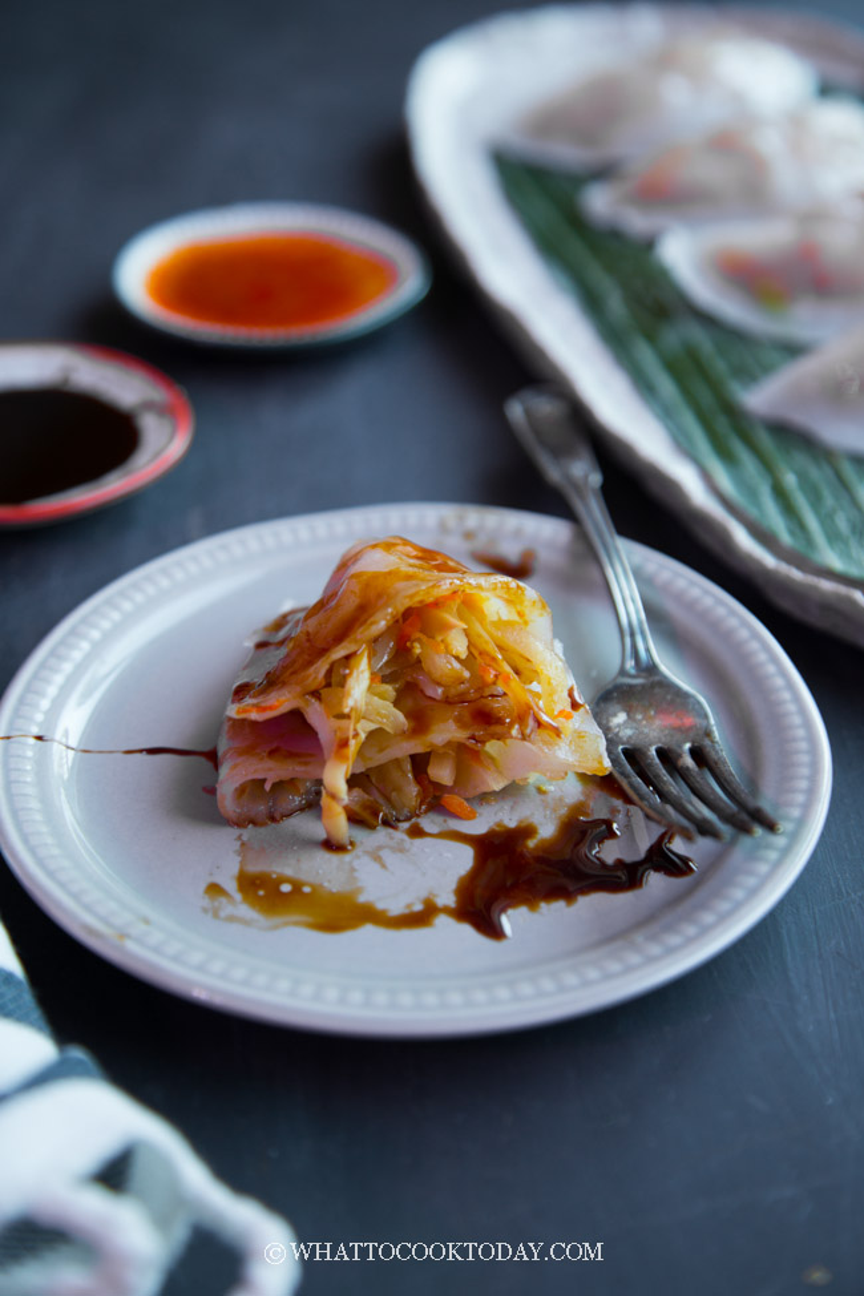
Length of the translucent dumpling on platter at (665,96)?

Around 9.9cm

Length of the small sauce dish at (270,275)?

Around 8.8cm

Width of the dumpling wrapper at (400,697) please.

Around 6.5cm

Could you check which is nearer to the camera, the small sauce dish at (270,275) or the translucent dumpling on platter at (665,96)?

The small sauce dish

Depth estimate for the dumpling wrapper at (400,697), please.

Around 33.5cm

